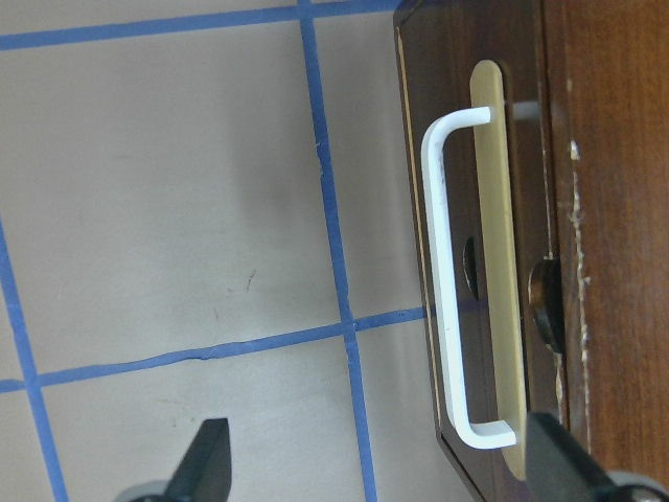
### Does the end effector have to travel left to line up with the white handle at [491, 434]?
No

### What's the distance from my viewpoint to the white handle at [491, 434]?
About 242 millimetres

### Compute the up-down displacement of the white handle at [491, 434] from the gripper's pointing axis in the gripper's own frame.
Down: 42 millimetres

